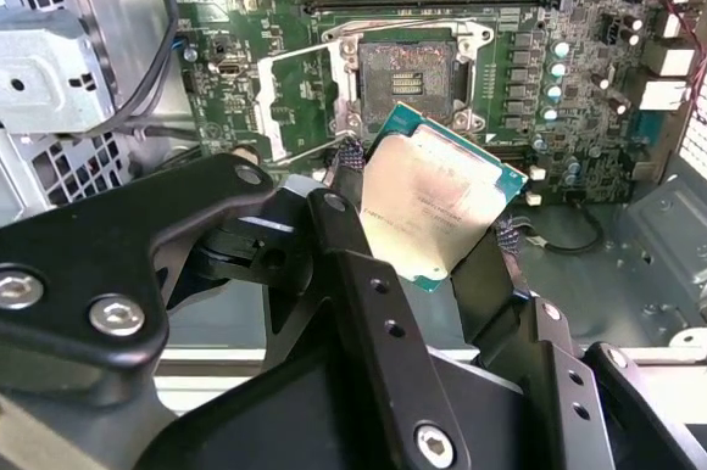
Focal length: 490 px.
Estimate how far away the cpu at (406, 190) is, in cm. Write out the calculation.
True size ~ 4.1 cm
Edge pixels: (365, 166), (482, 236)
Size in the image = sqrt((482 - 365)**2 + (236 - 166)**2) = 136 px
Distance from the camera = focal length * true size / size in the image = 490 * 4.1 / 136 = 14.8 cm
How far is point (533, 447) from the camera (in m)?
0.078
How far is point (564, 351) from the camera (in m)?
0.105
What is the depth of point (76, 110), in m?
0.236
